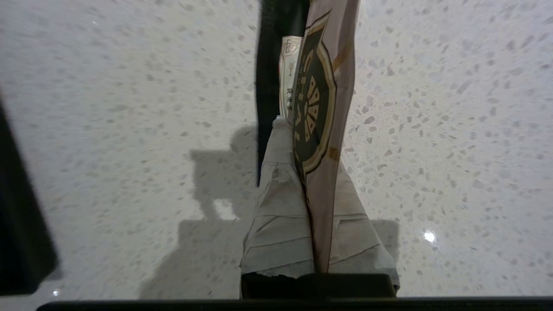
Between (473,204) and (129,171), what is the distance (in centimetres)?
17.5

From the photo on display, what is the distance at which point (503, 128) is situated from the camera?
0.417ft

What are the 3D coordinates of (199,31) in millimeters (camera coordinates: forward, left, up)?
(126, 36, 57)

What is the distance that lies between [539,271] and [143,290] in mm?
216

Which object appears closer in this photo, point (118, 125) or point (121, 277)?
point (118, 125)

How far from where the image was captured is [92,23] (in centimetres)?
12.9

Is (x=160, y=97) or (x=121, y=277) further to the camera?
(x=121, y=277)

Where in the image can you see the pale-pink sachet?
(319, 87)

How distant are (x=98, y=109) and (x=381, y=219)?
0.502ft

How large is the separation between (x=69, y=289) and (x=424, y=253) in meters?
0.206

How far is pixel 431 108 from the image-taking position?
0.125 metres

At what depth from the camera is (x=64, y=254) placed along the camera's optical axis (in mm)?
162

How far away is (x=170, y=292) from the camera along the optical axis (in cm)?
16.4

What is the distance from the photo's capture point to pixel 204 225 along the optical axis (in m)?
0.151

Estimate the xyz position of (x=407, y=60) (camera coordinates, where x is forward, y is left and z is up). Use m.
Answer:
(0.121, -0.056, 0.042)

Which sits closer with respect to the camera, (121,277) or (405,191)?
(405,191)

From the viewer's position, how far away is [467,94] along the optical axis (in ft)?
0.407

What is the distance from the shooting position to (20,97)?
0.460 feet
